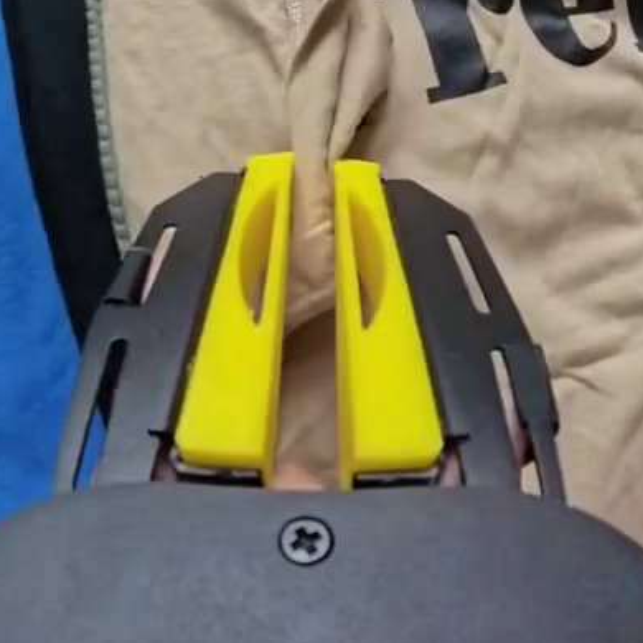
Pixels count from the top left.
What distance separates the spot at pixel 304,126 from the beige shirt near 572,162? 0.12 m
